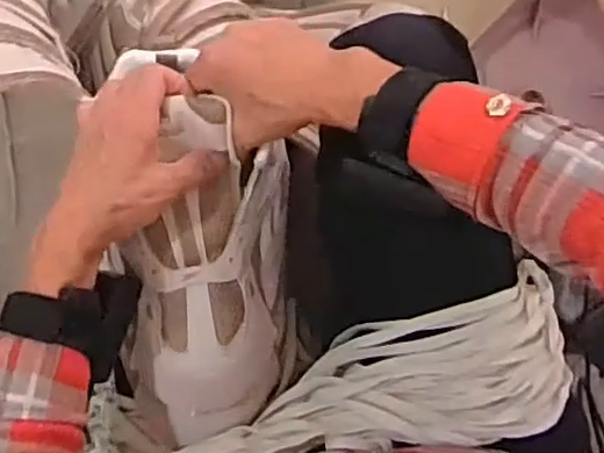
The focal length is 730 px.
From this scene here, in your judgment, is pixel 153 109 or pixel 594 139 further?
pixel 153 109

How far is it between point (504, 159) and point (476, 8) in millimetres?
680

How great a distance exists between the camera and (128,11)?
61.0cm

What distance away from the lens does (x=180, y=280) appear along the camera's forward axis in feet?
1.581

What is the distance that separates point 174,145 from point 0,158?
0.609ft

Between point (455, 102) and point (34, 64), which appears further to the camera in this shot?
point (34, 64)

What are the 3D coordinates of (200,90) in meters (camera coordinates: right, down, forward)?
(-0.066, -0.088, 0.477)

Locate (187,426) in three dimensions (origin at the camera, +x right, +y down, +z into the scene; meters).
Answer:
(-0.076, 0.133, 0.482)

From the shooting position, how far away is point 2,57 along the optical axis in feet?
1.604

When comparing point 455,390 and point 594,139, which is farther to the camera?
point 455,390

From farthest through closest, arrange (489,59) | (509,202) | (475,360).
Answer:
(489,59) > (475,360) > (509,202)

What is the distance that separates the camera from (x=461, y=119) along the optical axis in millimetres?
379

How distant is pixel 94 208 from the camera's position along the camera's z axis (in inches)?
17.03

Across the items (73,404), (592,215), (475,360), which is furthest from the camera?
(475,360)

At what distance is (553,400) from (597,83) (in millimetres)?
589

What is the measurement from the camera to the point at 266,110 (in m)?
0.443

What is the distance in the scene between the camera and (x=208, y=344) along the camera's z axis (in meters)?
0.463

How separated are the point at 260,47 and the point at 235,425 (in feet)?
0.817

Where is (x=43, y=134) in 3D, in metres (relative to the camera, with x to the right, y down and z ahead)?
(-0.211, -0.075, 0.598)

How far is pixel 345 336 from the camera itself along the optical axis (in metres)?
0.532

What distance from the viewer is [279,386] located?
53.1cm

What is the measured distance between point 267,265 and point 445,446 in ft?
0.565

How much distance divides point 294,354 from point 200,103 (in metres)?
0.199
